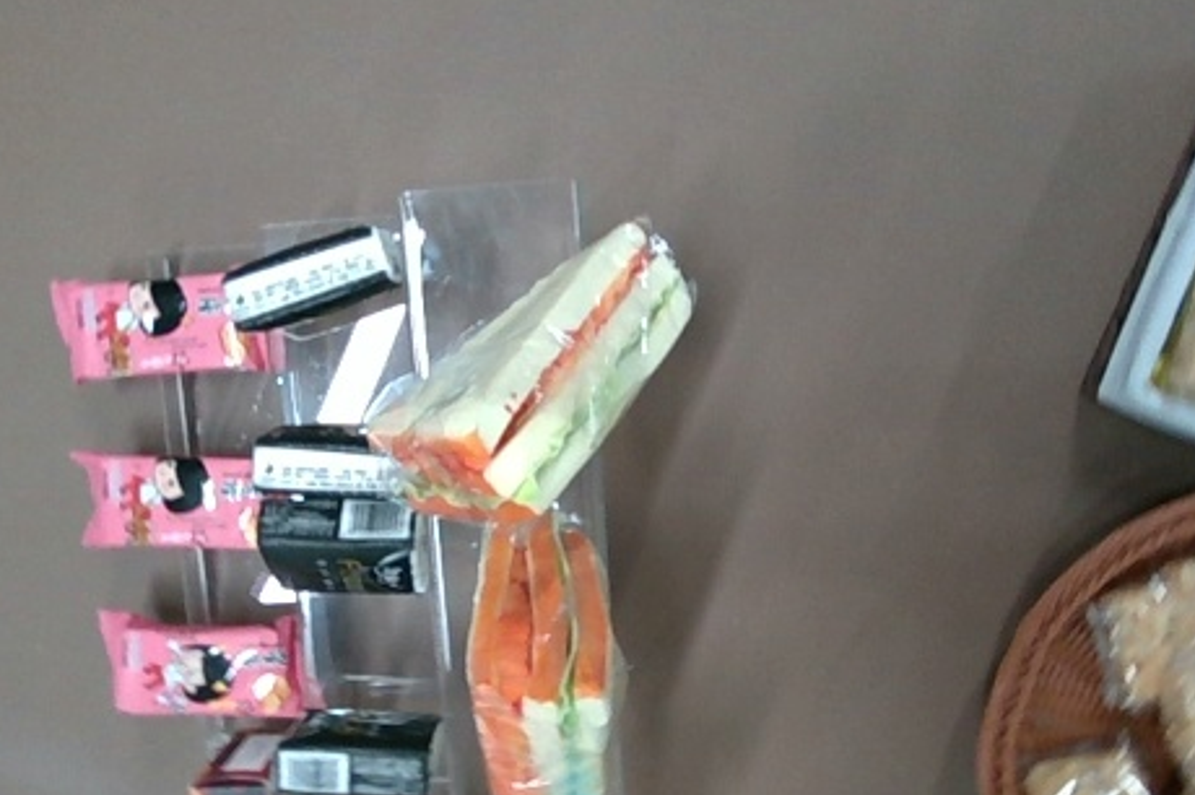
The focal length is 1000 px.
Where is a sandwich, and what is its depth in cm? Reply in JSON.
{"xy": [513, 411], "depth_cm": 33.3}
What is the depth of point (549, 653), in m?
0.36
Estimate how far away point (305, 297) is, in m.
0.44
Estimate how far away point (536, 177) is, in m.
0.57
